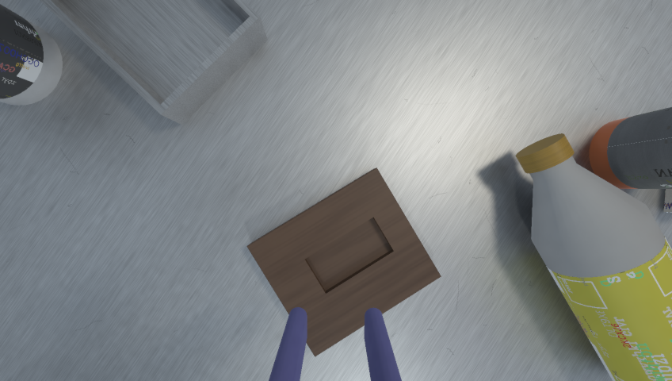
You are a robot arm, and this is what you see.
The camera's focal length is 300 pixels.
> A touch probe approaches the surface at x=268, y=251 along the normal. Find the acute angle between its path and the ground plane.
Approx. 90 deg.
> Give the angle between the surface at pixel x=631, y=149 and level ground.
Approx. 90 deg.
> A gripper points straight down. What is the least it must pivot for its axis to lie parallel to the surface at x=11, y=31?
Approx. 0 deg.
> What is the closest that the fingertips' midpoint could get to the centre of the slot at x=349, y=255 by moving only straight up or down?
Approx. 1.7 centimeters.
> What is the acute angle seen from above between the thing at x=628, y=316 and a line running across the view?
Approx. 59 deg.
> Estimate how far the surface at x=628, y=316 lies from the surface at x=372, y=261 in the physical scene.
Approx. 15.7 centimeters.
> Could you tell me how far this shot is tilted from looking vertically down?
Approx. 4 deg.
